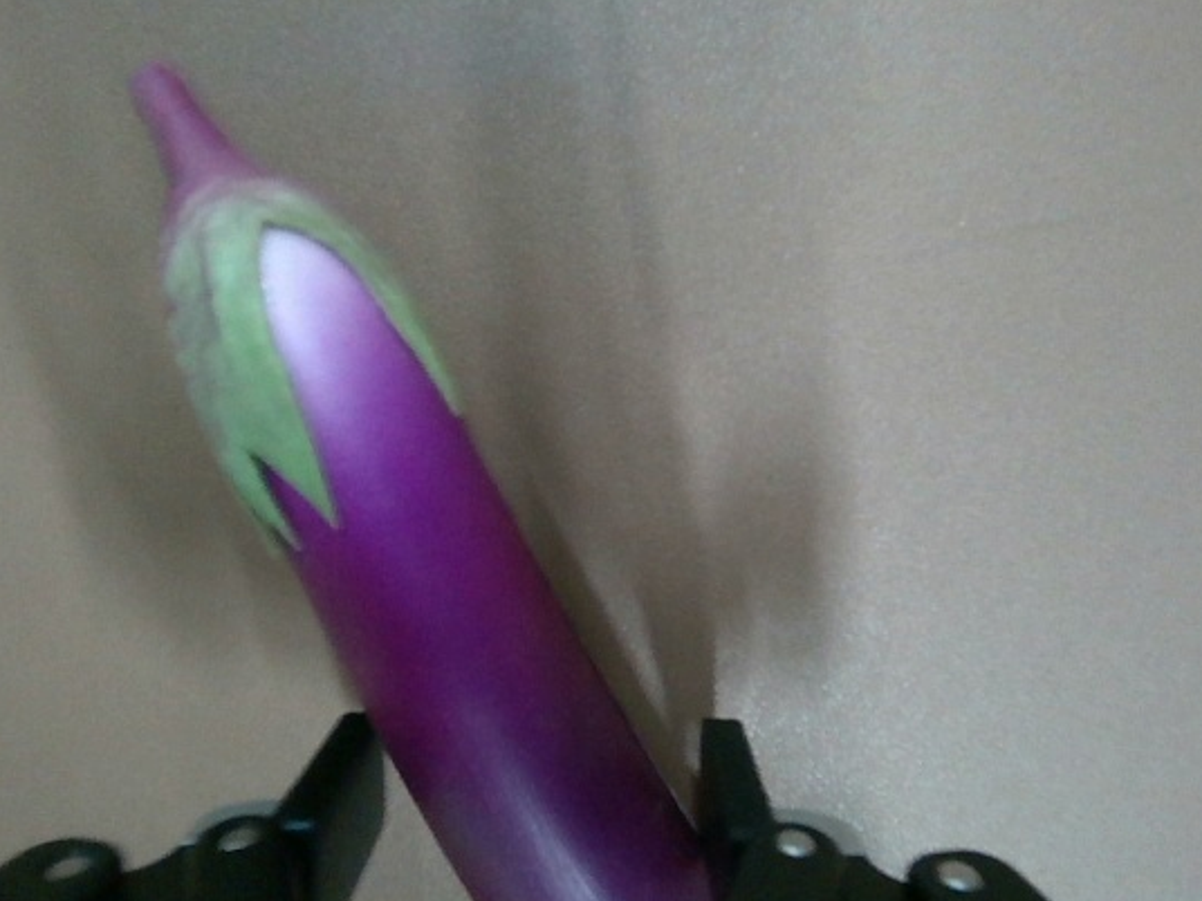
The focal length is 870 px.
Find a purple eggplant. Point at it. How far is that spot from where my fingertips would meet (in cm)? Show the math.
Where the fingertips would meet: pixel (542, 792), depth ≈ 16.4 cm
Purple eggplant: pixel (324, 397), depth ≈ 11.5 cm
Ahead = object depth - fingertip depth = 11.5 - 16.4 = -4.9 cm
Right of the fingertips ≈ -2.6 cm
Down from the fingertips ≈ -7.1 cm
Distance = √(ahead² + right² + down²) = √((-4.9)² + (-2.6)² + (-7.1)²) = 9.0 cm
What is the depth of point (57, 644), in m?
0.168
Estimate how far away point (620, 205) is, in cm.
14.7
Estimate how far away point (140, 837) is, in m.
0.175
